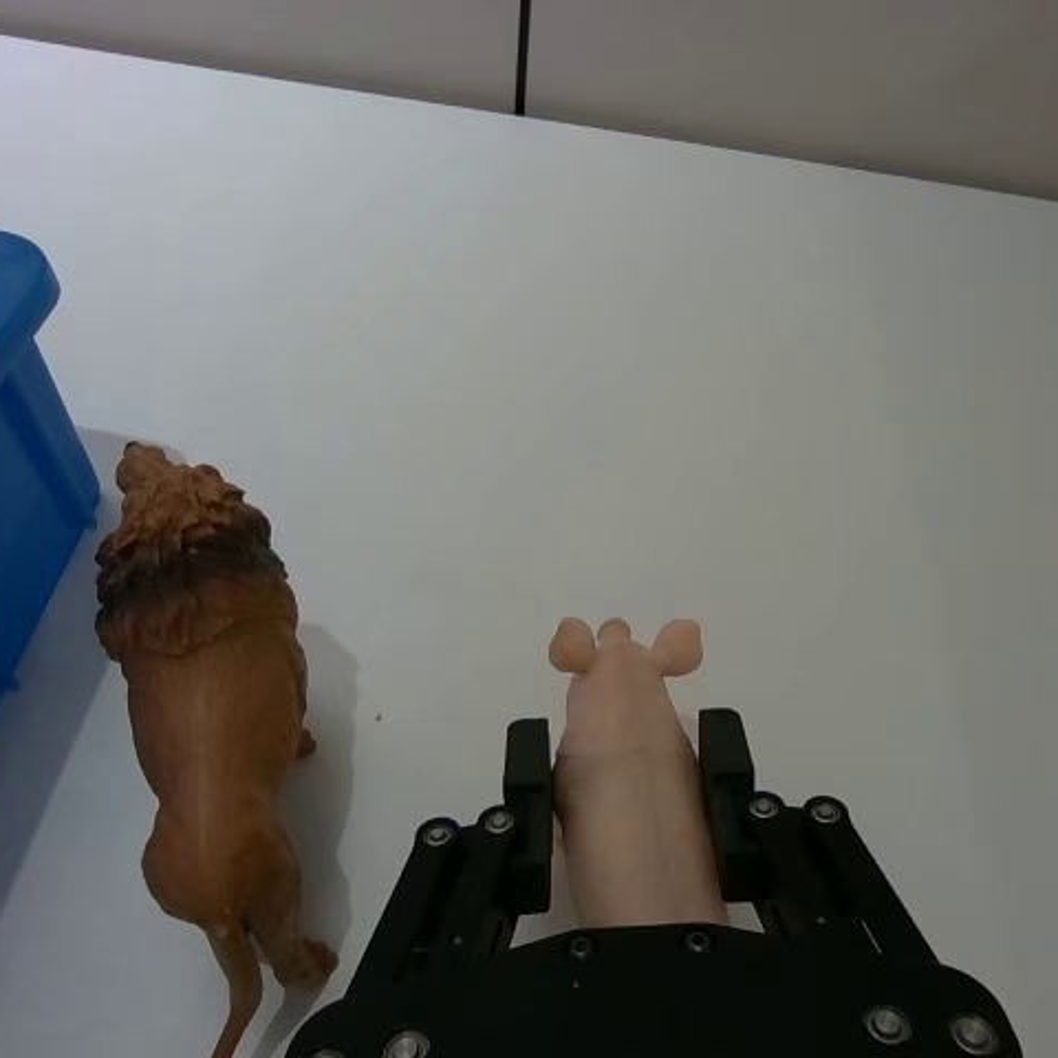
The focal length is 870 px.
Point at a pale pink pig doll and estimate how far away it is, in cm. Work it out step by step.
Position in the image: (627, 851)
Edges: (557, 779), (695, 767)
Size in pixels = sqrt((695 - 557)^2 + (779 - 767)^2) = 139 px
Actual size ≈ 2.6 cm
Distance = focal length * actual size / size in pixels = 870 * 2.6 / 139 = 16.3 cm
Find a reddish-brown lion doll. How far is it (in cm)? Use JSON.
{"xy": [210, 708], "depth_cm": 14.6}
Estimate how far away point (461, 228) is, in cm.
31.8
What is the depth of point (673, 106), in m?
0.387
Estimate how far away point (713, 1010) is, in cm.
10.7
